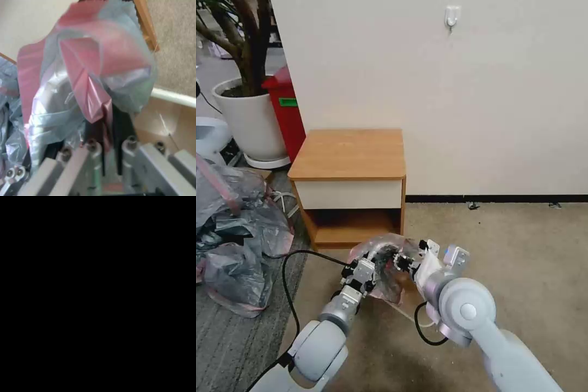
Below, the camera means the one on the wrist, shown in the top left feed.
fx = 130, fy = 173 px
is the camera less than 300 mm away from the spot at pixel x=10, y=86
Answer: no
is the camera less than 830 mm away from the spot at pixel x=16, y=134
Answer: yes
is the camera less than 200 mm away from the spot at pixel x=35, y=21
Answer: no
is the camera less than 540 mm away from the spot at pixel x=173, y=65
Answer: yes
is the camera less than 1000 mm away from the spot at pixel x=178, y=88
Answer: yes
